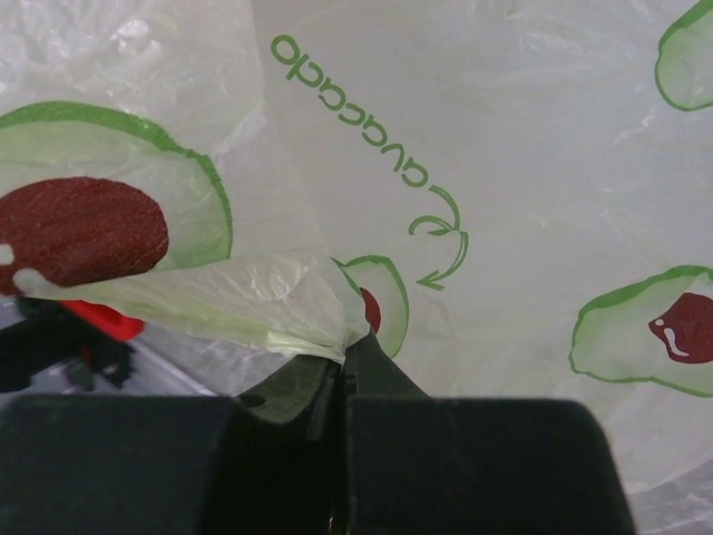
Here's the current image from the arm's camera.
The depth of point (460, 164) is 24.9 cm.
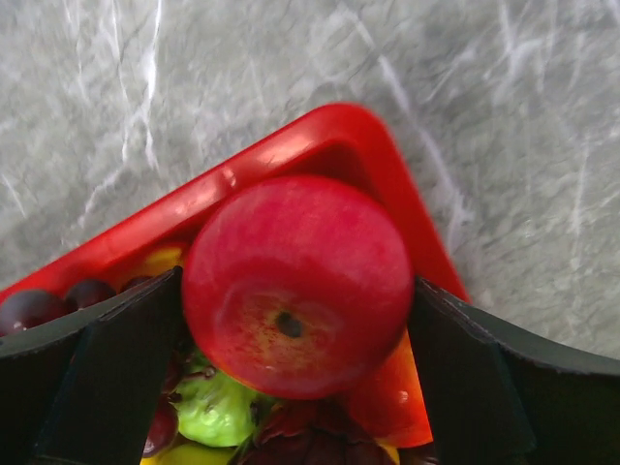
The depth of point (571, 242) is 21.8 cm.
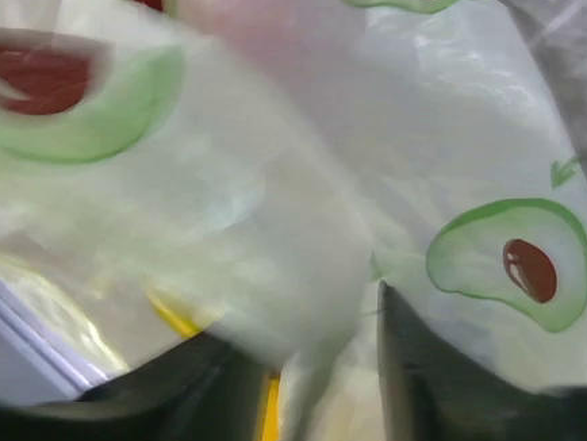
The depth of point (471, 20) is 20.1 cm.
